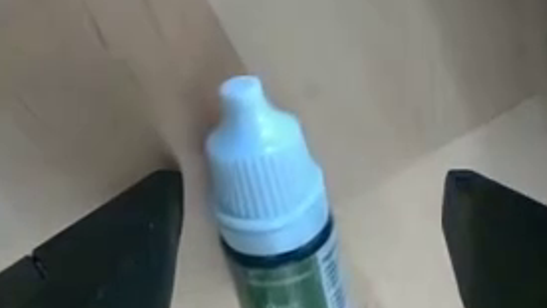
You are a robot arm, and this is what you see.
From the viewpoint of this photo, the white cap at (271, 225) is 4.0 inches away.
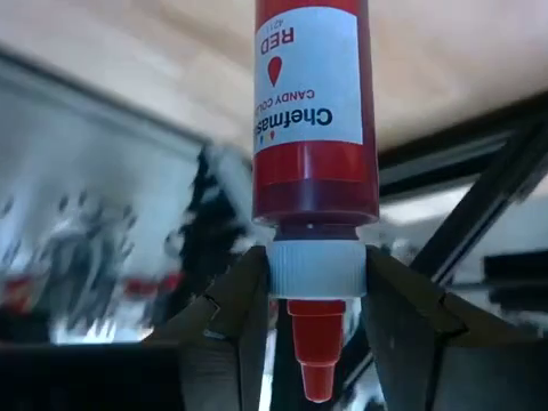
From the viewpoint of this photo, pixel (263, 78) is 4.2 inches away.
